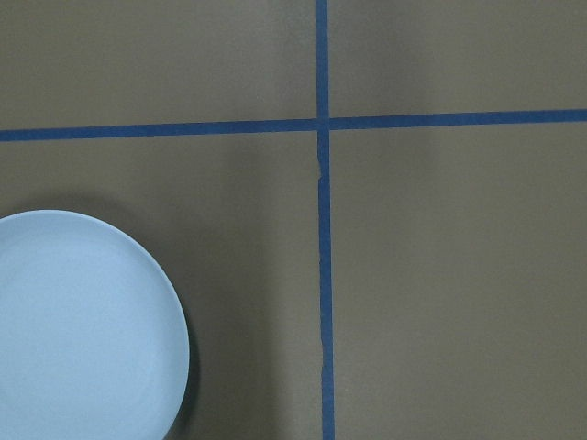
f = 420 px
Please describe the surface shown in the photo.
It is a plain greyish-brown surface marked with dark blue lines that cross each other.
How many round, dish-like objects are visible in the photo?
There is one round, dish-like object visible.
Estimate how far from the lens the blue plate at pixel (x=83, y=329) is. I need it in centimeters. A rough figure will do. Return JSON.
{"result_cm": 36}
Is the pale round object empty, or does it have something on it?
It is empty.
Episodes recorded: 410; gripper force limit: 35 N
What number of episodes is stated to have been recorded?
The number of episodes recorded is 410.
